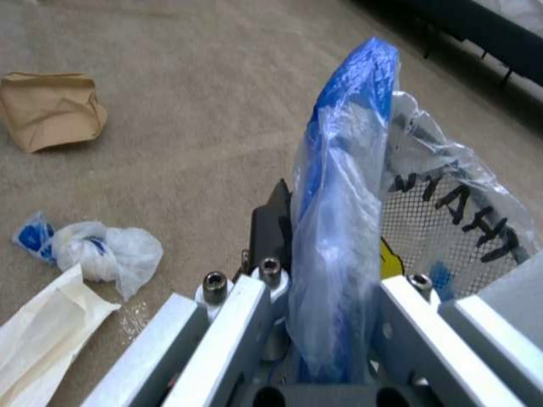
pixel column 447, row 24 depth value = 1.859 m
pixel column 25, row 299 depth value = 0.350 m
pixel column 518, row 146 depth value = 1.403 m
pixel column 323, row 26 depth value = 1.599 m
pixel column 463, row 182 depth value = 0.176 m
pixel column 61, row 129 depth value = 0.493 m
